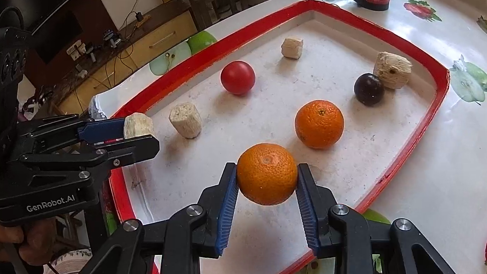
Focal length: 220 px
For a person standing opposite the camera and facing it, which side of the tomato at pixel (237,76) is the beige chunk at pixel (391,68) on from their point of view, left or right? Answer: Left
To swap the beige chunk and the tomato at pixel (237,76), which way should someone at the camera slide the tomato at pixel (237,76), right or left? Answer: Right
